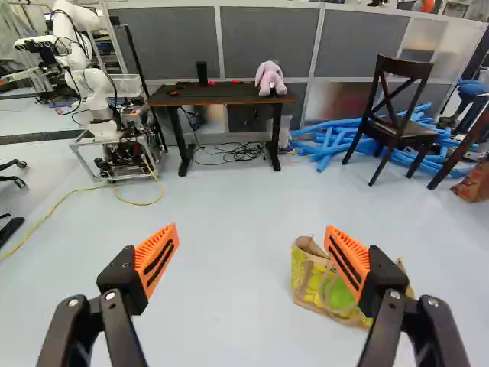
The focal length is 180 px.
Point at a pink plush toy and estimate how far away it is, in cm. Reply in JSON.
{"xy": [270, 77], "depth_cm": 128.5}
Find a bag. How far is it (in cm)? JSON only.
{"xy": [308, 283], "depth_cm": 84.0}
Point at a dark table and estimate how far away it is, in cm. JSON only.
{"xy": [214, 95], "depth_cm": 134.5}
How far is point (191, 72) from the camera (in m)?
1.73
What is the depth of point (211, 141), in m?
2.11
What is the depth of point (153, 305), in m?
0.88
